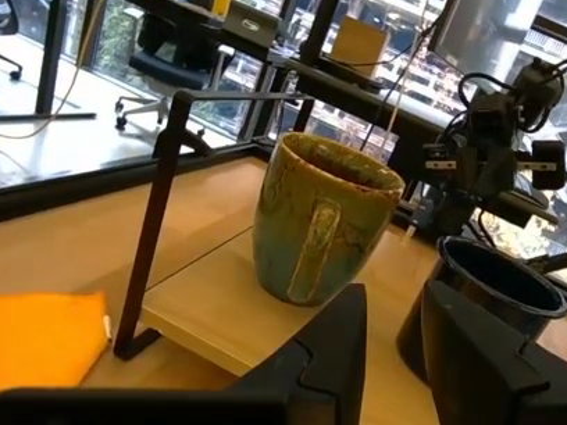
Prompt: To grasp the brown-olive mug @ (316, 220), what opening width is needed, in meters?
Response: 0.093 meters

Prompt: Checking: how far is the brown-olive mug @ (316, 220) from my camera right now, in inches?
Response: 11.5 inches

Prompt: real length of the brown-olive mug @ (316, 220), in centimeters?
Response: 13.6 centimeters

